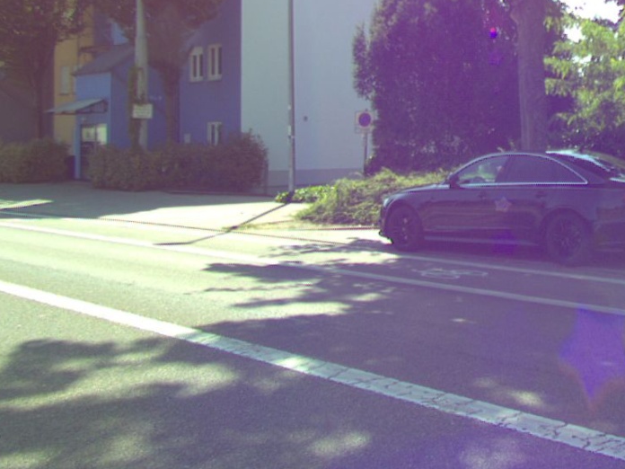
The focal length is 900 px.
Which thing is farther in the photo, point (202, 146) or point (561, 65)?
point (202, 146)

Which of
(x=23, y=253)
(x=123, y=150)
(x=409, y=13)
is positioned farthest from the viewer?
(x=123, y=150)

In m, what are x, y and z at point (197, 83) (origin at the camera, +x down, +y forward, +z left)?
(-5.39, 33.71, 4.10)

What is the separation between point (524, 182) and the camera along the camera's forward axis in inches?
462

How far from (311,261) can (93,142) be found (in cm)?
2494

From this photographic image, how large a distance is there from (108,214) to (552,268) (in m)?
14.5

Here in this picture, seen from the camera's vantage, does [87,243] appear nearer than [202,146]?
Yes

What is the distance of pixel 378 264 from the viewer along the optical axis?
11.8 m

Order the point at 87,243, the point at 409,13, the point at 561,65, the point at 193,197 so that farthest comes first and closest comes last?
the point at 193,197 > the point at 409,13 > the point at 561,65 > the point at 87,243

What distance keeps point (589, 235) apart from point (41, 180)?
1126 inches

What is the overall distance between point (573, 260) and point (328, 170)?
75.4 feet

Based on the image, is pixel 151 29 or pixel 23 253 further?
pixel 151 29

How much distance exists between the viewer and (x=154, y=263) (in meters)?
12.1

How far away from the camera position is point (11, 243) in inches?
602

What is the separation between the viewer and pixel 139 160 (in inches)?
1145

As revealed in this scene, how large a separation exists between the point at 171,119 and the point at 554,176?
20179 mm

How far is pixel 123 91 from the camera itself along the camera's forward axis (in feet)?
110

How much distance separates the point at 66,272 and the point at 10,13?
26.2m

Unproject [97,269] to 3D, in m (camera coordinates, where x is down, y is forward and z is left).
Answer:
(0.37, 11.47, 2.47)

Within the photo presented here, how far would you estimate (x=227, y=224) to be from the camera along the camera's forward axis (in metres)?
19.0

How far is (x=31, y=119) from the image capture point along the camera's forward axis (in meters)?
42.9

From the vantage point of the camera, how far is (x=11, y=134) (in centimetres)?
4243

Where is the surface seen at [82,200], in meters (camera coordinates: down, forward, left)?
(-1.07, 28.52, 6.63)
